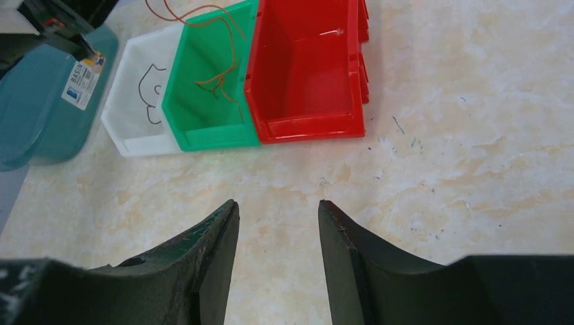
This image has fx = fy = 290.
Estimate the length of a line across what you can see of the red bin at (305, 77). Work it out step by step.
Actual size ≈ 12.5 cm
Edge pixels: (247, 72), (365, 72)
Apparent size = 365 - 247 = 118 px
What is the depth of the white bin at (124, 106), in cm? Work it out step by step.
Actual size ≈ 18.6 cm
Edge pixels: (141, 156), (142, 35)
Apparent size = √((142 - 141)² + (156 - 35)²) = 121 px
Distance = focal length · actual size / apparent size = 290 · 18.6 / 121 = 44.6 cm
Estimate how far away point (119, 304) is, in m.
0.046
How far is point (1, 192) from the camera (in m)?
0.603
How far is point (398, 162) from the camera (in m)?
0.298
